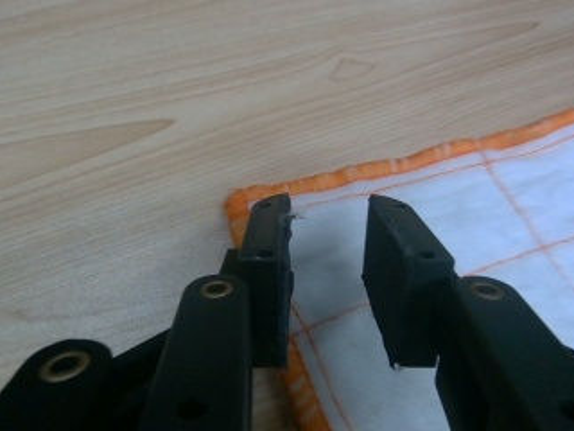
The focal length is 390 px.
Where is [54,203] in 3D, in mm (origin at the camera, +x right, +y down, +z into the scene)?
(-71, -4, 119)

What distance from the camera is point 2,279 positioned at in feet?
0.35

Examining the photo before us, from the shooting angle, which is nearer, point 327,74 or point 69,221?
point 69,221

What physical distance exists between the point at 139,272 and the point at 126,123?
55mm

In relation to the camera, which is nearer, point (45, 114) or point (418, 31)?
point (45, 114)

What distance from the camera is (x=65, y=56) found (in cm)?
14.6

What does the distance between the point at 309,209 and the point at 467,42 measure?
113mm

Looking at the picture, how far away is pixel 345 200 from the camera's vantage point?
0.13 metres

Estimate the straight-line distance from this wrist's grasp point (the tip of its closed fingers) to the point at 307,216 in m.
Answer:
0.01

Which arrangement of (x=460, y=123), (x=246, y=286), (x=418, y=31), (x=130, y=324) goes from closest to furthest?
(x=246, y=286)
(x=130, y=324)
(x=460, y=123)
(x=418, y=31)

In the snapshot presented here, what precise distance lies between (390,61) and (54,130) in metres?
0.13

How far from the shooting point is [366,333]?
0.358ft

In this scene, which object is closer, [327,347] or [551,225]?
[327,347]

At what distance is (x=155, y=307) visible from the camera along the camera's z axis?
4.22 inches

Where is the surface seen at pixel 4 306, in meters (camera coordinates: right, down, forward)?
(-0.076, 0.024, 0.104)

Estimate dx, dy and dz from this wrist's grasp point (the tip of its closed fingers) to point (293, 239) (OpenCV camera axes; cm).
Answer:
(-1.0, 0.1, 0.8)

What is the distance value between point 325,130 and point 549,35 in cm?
12.7

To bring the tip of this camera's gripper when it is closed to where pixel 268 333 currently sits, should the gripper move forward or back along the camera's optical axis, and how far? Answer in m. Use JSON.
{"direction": "back", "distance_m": 0.034}

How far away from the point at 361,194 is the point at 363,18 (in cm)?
9.1

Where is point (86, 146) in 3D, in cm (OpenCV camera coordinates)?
(-6.6, -2.3, 12.9)

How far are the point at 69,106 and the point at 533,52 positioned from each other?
0.19 meters

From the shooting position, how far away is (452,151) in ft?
0.46

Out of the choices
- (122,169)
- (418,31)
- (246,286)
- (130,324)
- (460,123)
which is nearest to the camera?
(246,286)

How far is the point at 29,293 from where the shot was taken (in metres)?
0.11

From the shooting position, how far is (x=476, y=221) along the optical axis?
0.421ft

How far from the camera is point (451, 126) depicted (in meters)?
0.15

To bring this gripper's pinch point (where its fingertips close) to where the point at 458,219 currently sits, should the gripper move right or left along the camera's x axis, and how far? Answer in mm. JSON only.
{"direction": "right", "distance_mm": 45}
